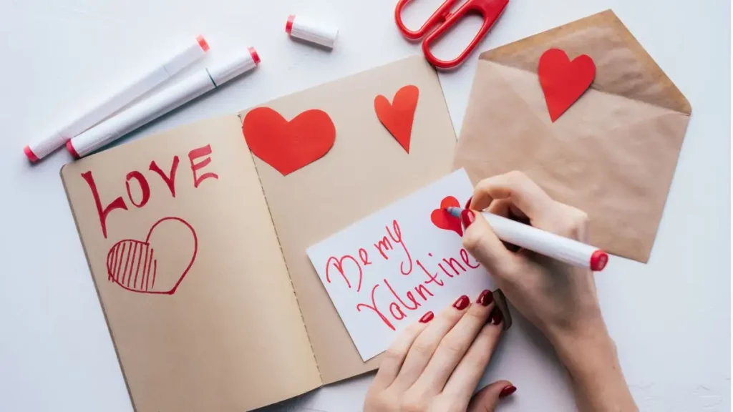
closer to camera (the white marker pen seen at (x=161, y=104) vs the marker held in hand seen at (x=543, y=241)): The marker held in hand.
the large red paper heart seen at (x=288, y=137) z distance from camera: 589 millimeters.
the marker held in hand seen at (x=543, y=241) to the point at (x=427, y=337) dist: 126 millimeters.
